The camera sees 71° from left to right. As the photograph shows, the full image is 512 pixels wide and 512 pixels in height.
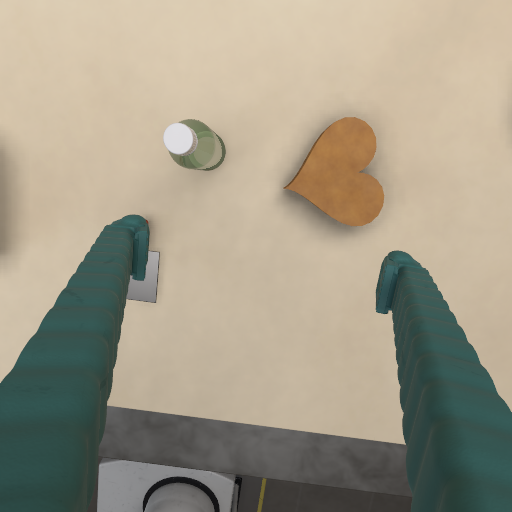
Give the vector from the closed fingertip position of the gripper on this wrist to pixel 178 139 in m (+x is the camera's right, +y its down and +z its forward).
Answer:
(-0.077, -0.109, 0.023)

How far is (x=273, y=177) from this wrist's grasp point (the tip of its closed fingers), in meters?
0.227

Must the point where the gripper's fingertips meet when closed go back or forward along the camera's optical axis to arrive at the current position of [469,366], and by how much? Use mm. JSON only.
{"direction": "back", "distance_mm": 182}

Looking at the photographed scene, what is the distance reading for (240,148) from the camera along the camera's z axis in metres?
0.491

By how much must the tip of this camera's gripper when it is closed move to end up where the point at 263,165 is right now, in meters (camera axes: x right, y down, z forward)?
(0.004, -0.129, 0.193)

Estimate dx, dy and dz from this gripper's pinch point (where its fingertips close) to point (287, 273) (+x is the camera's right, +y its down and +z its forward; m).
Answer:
(0.040, 0.023, 0.226)

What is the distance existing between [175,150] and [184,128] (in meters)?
0.021

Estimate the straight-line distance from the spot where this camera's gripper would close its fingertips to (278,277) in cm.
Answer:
23.1

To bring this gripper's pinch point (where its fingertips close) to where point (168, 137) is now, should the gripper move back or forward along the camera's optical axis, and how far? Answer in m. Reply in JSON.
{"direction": "forward", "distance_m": 0.023}

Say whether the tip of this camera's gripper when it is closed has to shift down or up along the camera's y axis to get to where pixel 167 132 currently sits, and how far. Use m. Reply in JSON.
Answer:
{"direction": "up", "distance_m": 0.115}

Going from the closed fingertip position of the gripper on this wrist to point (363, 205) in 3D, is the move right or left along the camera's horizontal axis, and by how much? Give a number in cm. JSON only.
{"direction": "right", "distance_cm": 13.5}

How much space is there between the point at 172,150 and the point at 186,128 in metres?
0.024

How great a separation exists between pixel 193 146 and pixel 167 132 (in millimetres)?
26

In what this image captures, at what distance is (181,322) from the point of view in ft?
1.802

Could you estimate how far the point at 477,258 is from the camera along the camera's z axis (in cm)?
51.7

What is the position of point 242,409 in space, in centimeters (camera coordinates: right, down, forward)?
(-2.2, 24.9, 58.0)

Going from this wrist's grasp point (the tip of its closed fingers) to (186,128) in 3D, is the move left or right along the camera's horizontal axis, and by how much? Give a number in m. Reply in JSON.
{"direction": "left", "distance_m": 0.070}

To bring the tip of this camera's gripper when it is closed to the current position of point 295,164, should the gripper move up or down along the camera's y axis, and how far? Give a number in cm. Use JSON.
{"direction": "up", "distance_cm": 13.0}

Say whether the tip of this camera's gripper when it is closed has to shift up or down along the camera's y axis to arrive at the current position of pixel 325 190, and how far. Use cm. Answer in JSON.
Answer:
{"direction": "up", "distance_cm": 8.9}

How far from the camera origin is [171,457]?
2.009ft
